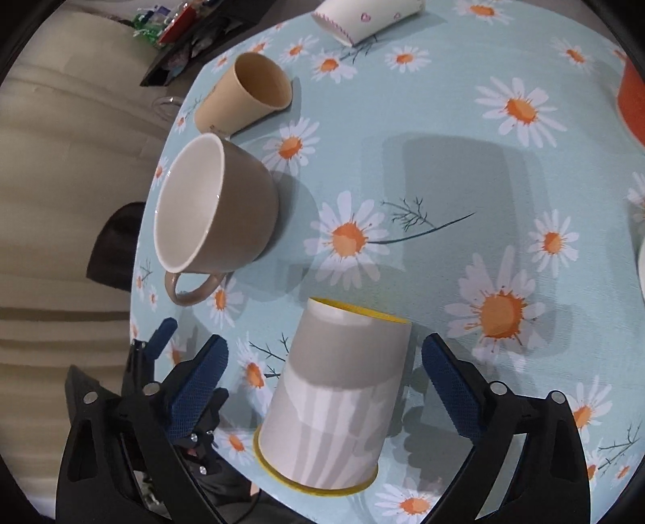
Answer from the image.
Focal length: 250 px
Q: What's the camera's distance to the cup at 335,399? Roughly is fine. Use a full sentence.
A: In camera coordinates, the cup at 335,399 has a depth of 9 cm.
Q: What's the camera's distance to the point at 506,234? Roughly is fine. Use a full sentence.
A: In camera coordinates, the point at 506,234 has a depth of 11 cm.
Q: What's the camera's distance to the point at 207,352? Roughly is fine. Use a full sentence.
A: In camera coordinates, the point at 207,352 has a depth of 9 cm.
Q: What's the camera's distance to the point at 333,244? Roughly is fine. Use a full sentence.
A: In camera coordinates, the point at 333,244 has a depth of 16 cm.
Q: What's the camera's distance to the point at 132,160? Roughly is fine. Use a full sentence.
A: In camera coordinates, the point at 132,160 has a depth of 76 cm.
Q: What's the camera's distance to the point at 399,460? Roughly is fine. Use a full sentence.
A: In camera coordinates, the point at 399,460 has a depth of 12 cm.
